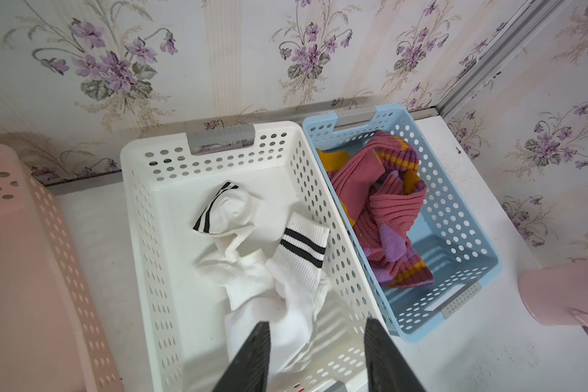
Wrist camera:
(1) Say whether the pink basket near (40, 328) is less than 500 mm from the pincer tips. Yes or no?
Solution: Yes
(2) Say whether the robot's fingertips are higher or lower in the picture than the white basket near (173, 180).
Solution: Lower
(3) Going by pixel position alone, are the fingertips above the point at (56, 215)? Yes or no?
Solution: No
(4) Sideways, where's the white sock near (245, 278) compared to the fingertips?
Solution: Left by 8.5 cm
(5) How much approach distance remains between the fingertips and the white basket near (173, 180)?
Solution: 23.5 cm
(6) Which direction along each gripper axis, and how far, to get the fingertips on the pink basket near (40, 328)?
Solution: Left by 27.1 cm, down by 12.7 cm, forward by 9.4 cm
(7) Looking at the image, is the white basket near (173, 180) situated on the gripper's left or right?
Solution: Left
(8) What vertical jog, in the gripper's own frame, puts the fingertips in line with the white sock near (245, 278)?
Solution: Down by 11.8 cm
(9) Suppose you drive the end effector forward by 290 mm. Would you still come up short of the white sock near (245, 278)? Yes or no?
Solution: No
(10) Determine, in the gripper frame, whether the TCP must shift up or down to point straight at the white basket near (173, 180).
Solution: Down
